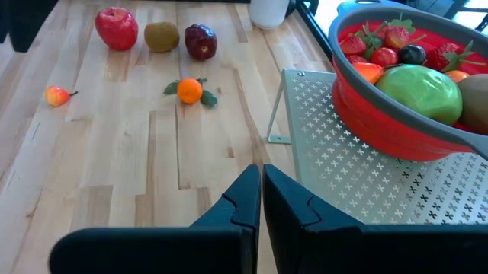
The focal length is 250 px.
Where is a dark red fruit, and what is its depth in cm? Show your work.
Location: (200, 38)
Endpoints: (201, 24), (201, 60)
Size in the image = 60 − 24 = 36 px
Physical size ≈ 7.0 cm
Distance from the camera = focal length × physical size / size in the image = 250 × 7.0 / 36 = 48.6 cm
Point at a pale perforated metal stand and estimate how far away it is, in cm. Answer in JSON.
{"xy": [386, 189], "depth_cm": 22.5}
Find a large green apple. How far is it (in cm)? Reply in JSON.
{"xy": [421, 87], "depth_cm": 20.6}
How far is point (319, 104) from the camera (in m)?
0.287
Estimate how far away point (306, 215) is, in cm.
6.3
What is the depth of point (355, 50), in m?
0.256
